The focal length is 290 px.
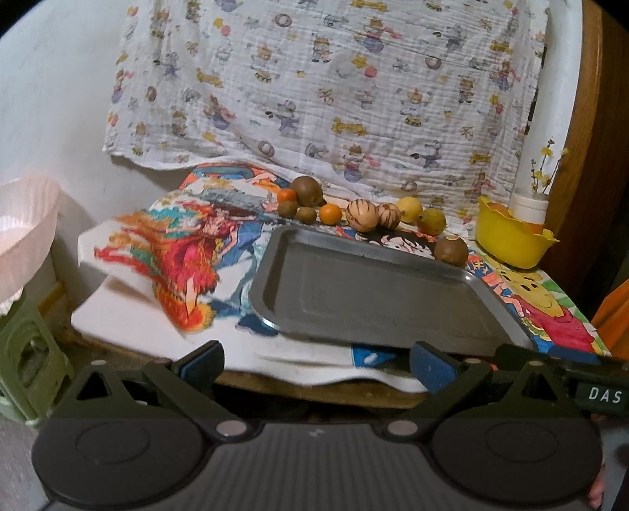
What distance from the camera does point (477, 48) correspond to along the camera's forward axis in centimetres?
41.9

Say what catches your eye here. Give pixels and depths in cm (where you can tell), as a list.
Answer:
- yellow bowl (511, 240): 48.5 cm
- green stool (28, 362)
- pink basket (24, 232)
- patterned cloth (334, 87): 48.3 cm
- brown round fruit (309, 191): 48.8 cm
- empty metal tray (377, 299): 29.9 cm

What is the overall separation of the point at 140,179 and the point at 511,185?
922 millimetres

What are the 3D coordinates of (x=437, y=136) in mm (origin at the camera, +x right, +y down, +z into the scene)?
(255, -290, 532)

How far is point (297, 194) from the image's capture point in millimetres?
490

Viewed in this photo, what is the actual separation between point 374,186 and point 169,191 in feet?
1.56

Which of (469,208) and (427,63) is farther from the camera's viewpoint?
(469,208)

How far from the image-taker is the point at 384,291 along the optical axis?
0.31 m

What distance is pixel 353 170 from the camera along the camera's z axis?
57.1 cm

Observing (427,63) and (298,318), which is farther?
(427,63)

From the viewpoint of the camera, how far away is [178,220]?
12.62 inches

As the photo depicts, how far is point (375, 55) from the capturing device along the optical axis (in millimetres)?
451

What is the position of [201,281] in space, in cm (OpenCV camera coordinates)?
(-10.7, 0.8, 25.4)

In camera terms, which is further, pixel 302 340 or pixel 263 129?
pixel 263 129

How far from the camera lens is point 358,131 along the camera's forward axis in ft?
1.74

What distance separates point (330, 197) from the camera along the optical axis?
0.58m

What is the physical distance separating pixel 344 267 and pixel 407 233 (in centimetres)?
23.8

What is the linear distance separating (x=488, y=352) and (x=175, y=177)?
0.68m
